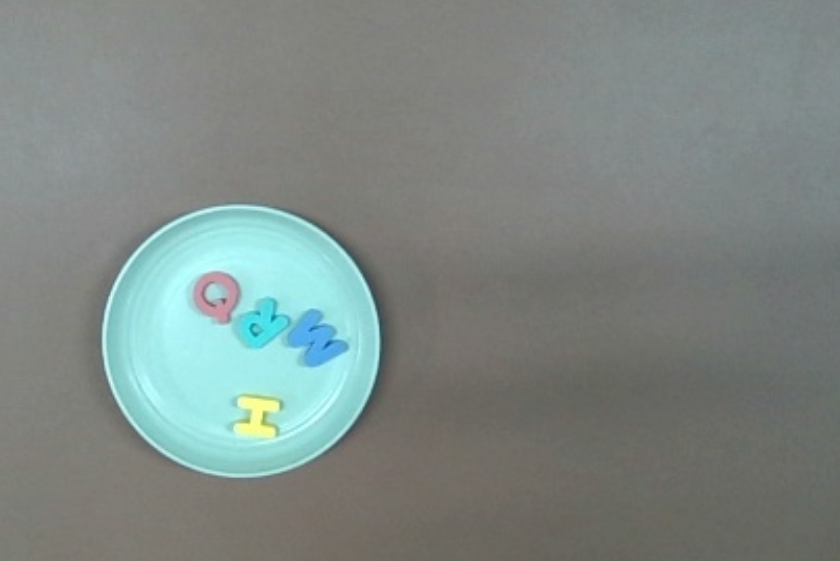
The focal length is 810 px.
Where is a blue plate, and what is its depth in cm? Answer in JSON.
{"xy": [238, 303], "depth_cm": 59.9}
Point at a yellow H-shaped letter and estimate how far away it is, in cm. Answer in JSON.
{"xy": [261, 405], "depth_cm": 60.8}
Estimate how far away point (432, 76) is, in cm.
57.9
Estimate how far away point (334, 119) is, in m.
0.582
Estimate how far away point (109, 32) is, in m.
0.566
